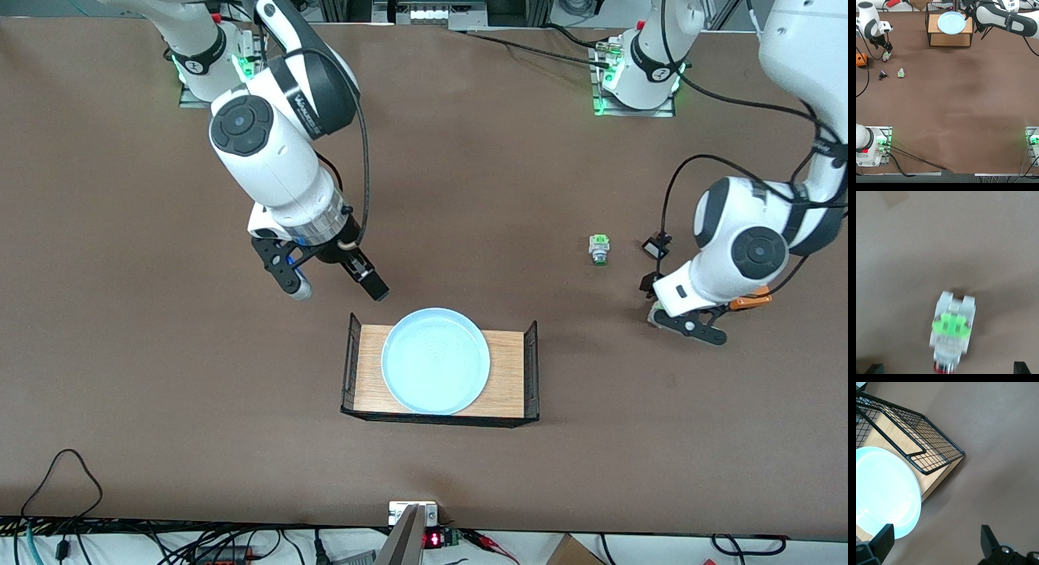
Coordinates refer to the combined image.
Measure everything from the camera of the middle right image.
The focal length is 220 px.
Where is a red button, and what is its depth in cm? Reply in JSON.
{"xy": [950, 327], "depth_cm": 20.6}
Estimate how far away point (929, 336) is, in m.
0.24
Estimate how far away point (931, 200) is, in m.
0.20
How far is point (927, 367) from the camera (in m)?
0.25
